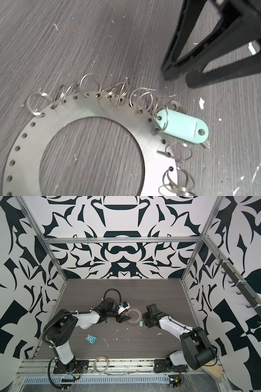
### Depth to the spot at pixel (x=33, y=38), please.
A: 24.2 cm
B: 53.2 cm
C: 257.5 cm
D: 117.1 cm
A: 24.2 cm

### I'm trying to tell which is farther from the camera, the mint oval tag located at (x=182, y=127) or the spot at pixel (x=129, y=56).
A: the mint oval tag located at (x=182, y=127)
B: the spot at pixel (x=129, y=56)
B: the spot at pixel (x=129, y=56)

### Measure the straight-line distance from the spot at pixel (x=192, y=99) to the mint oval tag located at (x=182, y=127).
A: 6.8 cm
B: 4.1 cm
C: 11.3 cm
B: 4.1 cm

